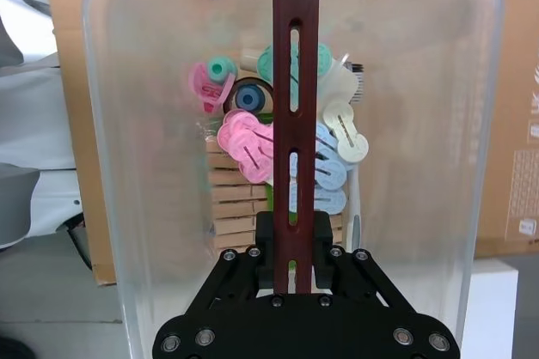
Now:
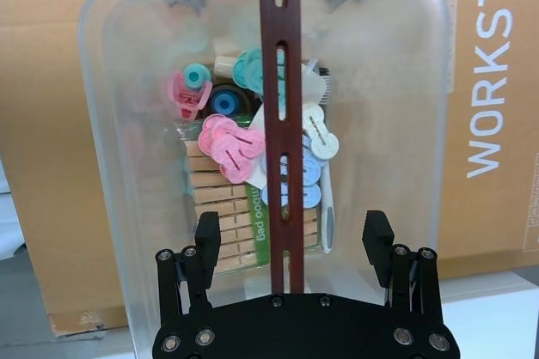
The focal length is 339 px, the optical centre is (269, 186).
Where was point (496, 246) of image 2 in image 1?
[480, 233]
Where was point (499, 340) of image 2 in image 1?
[480, 317]
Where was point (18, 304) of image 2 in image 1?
[51, 283]
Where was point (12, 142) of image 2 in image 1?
[80, 120]
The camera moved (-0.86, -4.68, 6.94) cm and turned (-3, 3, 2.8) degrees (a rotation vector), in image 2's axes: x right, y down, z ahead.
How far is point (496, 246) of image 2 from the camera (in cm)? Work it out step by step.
Match in image 1: (480, 233)
Lens distortion: small
Without the rotation = (480, 233) rotated by (3, -3, -2.8) degrees = (457, 204)
Disparity in y = 204 - 246 = -42 px
Pixels from centre = 204 - 186 = 18 px
Depth = (focal length * move down - pixels from centre * move ahead) / disparity = (339 * (-4.68) - 18 * 6.94) / (-42) = (-1586.52 - 124.92) / (-42) = -1711.44 / (-42) = 40.7 cm
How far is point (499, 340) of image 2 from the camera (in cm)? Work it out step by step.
Match in image 1: (480, 317)
Lens distortion: small
Without the rotation = (480, 317) rotated by (3, -3, -2.8) degrees = (458, 284)
Disparity in y = 284 - 340 = -56 px
Pixels from centre = 284 - 186 = 98 px
Depth = (focal length * move down - pixels from centre * move ahead) / disparity = (339 * (-4.68) - 98 * 6.94) / (-56) = (-1586.52 - 680.12) / (-56) = -2266.64 / (-56) = 40.5 cm
